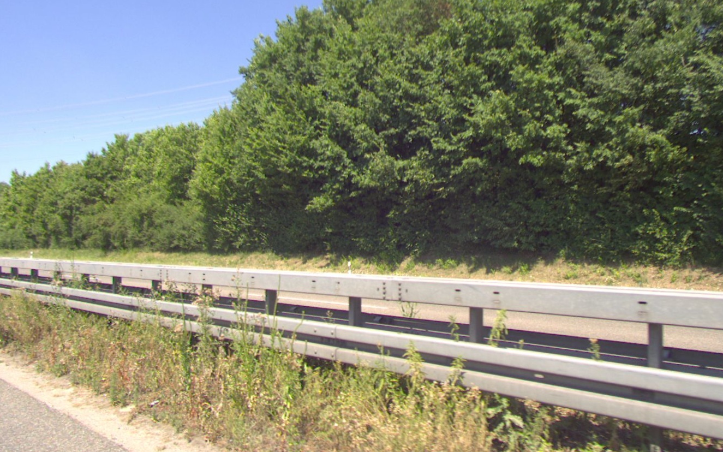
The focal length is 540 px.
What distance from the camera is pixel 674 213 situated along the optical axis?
888 inches

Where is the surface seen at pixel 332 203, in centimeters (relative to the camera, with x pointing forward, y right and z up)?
(3440, -183, 139)

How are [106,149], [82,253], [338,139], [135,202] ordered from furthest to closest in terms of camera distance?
[106,149]
[82,253]
[135,202]
[338,139]

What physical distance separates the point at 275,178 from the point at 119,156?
142 ft

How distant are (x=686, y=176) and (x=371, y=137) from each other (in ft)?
53.0

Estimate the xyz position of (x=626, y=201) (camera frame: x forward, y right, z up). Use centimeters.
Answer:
(2410, 1190, 108)

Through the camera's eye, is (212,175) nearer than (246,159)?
No

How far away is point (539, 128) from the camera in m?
23.9

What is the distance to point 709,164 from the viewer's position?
70.8ft

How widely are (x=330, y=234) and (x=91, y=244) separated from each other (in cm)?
3837

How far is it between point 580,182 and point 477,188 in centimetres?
544

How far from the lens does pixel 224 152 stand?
144 feet

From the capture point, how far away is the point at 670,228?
22714 mm

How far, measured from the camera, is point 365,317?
11.7m

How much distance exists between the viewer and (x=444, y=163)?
90.7ft

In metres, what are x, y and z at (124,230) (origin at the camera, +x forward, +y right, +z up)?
(60.07, -25.78, -0.48)

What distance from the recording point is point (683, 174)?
890 inches

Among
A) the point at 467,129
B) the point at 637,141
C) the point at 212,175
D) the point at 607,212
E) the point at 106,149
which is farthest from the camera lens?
the point at 106,149

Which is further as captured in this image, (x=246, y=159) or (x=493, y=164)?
(x=246, y=159)

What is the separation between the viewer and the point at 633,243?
2386 centimetres

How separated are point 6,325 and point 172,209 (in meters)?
48.6

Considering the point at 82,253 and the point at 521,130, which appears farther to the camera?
the point at 82,253

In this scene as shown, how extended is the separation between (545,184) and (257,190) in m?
21.8
